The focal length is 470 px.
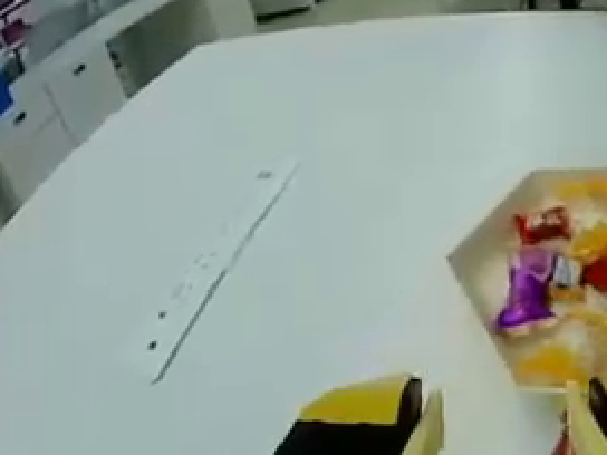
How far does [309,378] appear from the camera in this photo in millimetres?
327

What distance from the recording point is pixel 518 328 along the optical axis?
0.875 ft

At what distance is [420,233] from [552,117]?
207 mm

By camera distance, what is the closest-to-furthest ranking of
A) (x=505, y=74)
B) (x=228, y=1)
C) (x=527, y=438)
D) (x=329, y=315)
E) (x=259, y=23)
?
1. (x=527, y=438)
2. (x=329, y=315)
3. (x=505, y=74)
4. (x=228, y=1)
5. (x=259, y=23)

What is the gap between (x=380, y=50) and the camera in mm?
726

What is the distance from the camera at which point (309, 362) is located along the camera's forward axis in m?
0.337

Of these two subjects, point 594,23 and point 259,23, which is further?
point 259,23

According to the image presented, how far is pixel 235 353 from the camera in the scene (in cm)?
37.0

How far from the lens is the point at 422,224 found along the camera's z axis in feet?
1.295

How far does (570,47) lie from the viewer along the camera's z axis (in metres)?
0.540

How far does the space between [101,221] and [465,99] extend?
51.4cm

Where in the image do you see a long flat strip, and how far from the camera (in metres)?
(222,262), 0.460 metres

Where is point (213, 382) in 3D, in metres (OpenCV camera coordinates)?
(-0.079, 0.119, 0.357)

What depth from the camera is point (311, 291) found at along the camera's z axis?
0.387 m

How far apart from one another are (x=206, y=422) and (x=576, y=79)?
536 mm

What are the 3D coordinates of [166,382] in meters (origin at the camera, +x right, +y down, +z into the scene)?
(-0.125, 0.127, 0.374)

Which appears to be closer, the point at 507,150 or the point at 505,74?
the point at 507,150

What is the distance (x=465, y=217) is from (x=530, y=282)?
0.367 feet
